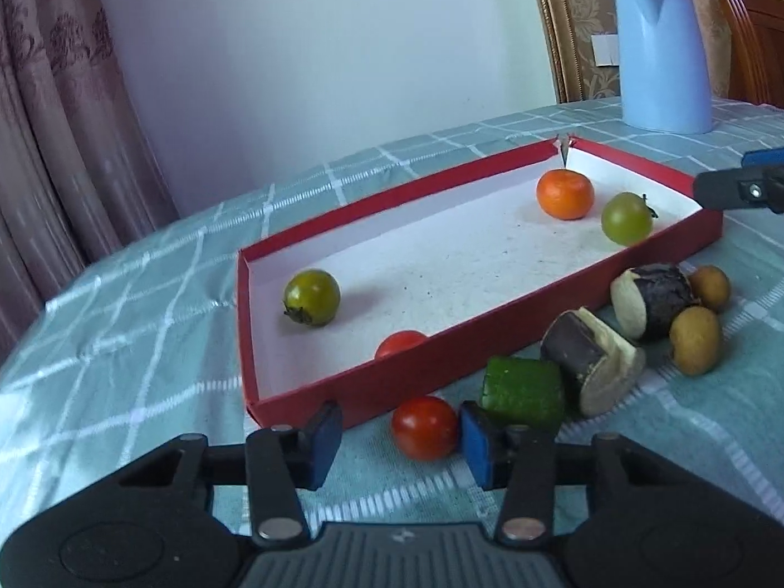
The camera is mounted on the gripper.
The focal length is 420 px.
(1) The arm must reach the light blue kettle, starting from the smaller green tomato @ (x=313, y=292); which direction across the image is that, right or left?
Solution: right
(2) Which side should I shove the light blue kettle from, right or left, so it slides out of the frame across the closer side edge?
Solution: left
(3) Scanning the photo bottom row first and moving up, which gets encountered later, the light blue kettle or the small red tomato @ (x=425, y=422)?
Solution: the light blue kettle
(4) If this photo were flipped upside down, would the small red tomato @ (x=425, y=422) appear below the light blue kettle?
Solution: no
